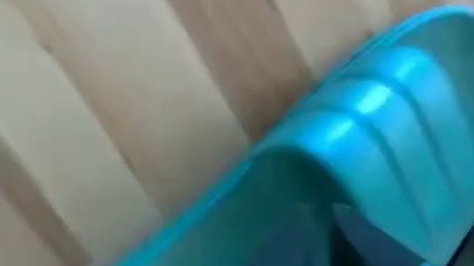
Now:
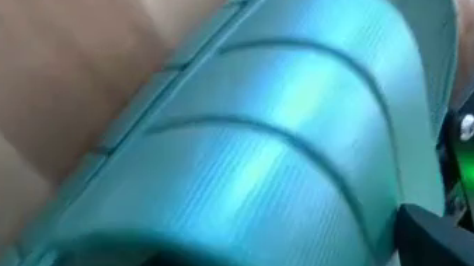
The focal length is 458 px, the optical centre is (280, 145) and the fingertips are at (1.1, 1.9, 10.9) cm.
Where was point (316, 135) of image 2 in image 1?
[377, 121]
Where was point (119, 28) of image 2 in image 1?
[290, 66]
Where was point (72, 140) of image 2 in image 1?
[262, 121]
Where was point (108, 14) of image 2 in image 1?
[285, 59]
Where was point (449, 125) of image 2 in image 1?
out of view
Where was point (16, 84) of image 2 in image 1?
[241, 91]
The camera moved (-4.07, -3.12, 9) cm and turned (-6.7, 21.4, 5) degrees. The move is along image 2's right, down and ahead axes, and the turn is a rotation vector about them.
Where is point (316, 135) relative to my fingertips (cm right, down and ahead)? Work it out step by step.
Same point in image 1: (377, 121)
Lens distortion: small
Corrected for the turn = (377, 121) rotated by (6.7, -21.4, -5) degrees = (199, 66)
Shift in x = 199 - 316 = -117 px
Pixels from centre = 199 - 280 = -81 px
Depth = (focal length · move right - pixels from centre · move ahead) / shift = (458 · (-4.07) - (-81) · 9) / (-117) = (-1864.06 - (-729)) / (-117) = -1135.06 / (-117) = 9.7 cm
Right of the camera = (x - centre x) · depth / focal length = (316 - 280) · 9.7 / 458 = 0.8 cm
Down from the camera = (y - centre y) · depth / focal length = (135 - 145) · 9.7 / 458 = -0.2 cm
Offset = (right, down, depth) - fingertips = (0.8, -0.2, 9.7) - (1.1, 1.9, 10.9) = (-0.3, -2.1, -1.2) cm
Between the fingers? no
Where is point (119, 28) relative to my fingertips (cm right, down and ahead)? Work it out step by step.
Same point in image 1: (290, 66)
Lens distortion: small
Corrected for the turn = (290, 66) rotated by (6.7, -21.4, -5) degrees = (99, 9)
Shift in x = 99 - 119 = -20 px
Pixels from centre = 99 - 280 = -181 px
Depth = (focal length · move right - pixels from centre · move ahead) / shift = (458 · (-4.07) - (-181) · 9) / (-20) = (-1864.06 - (-1629)) / (-20) = -235.06 / (-20) = 11.8 cm
Right of the camera = (x - centre x) · depth / focal length = (119 - 280) · 11.8 / 458 = -4.1 cm
Down from the camera = (y - centre y) · depth / focal length = (28 - 145) · 11.8 / 458 = -3.0 cm
Offset = (right, down, depth) - fingertips = (-4.1, -3.0, 11.8) - (1.1, 1.9, 10.9) = (-5.2, -4.9, 0.9) cm
Between the fingers? no
